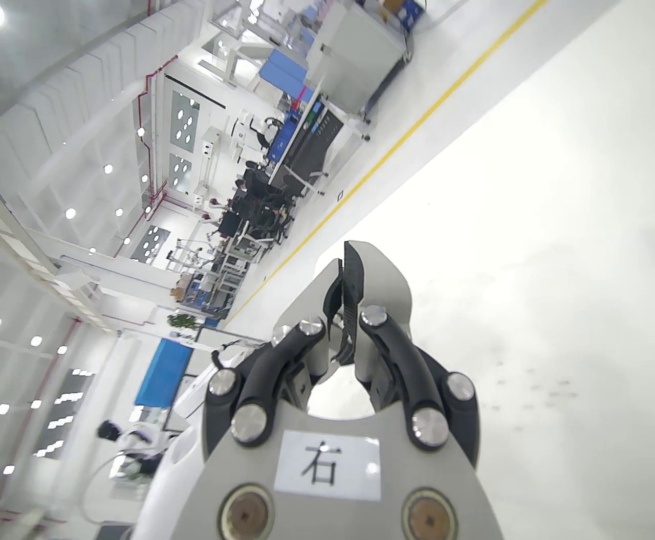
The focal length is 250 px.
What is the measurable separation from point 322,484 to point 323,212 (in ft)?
10.18

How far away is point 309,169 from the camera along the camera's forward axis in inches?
129.37

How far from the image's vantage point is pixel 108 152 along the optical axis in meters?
3.77

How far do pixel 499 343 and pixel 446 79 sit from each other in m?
2.17

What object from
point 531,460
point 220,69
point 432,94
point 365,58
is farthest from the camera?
point 220,69

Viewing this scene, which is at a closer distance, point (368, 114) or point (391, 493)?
point (391, 493)

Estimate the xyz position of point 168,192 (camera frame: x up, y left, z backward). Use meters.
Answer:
(1.591, 3.932, -5.901)

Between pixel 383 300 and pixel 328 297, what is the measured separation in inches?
0.89

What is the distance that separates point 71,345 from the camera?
14.280 feet

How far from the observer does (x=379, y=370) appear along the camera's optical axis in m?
0.08

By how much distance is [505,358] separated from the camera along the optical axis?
0.23 metres

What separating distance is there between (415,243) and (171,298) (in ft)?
19.07

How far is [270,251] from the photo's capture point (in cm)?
489.5

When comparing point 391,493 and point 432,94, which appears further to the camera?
point 432,94

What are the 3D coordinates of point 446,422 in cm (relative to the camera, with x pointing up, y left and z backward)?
(-4.4, -3.1, -6.2)

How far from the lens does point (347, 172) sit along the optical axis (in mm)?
2877

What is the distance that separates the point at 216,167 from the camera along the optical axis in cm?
548.2

